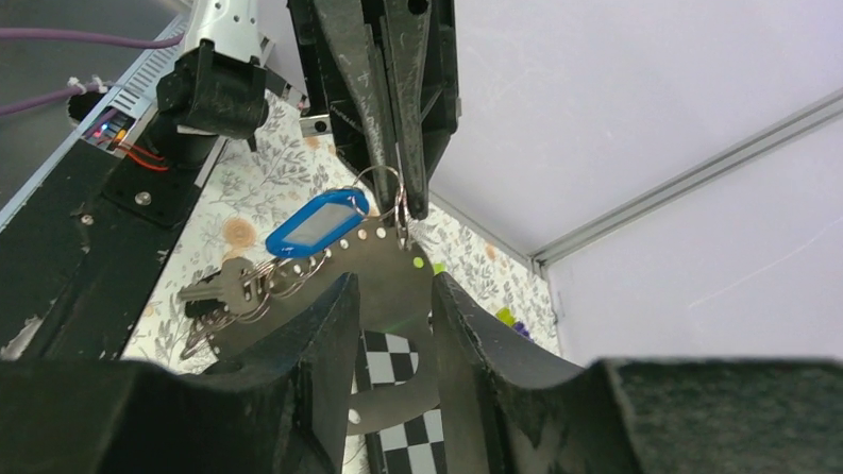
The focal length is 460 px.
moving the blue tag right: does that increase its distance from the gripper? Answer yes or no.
no
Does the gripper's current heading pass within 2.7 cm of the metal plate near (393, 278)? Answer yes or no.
yes
